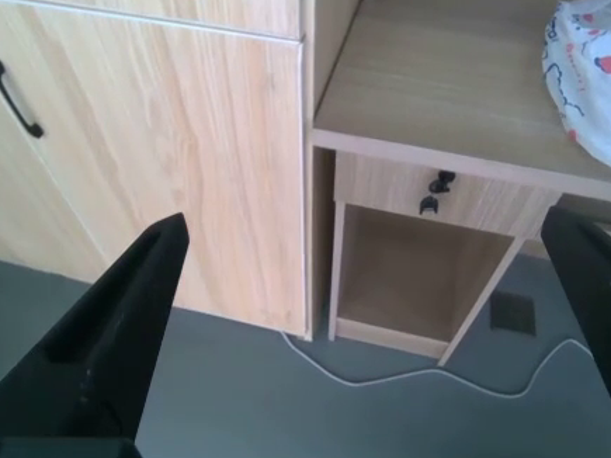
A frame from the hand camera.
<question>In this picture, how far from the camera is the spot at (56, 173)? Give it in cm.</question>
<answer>75.4 centimetres.</answer>
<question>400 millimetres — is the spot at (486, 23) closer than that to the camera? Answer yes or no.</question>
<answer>No.</answer>
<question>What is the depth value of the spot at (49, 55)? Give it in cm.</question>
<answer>56.7 centimetres.</answer>
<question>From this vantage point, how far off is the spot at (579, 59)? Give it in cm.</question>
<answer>50.6 centimetres.</answer>
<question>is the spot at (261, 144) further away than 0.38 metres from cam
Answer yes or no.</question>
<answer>Yes.</answer>
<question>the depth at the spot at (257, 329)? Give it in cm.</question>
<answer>110.7 centimetres.</answer>
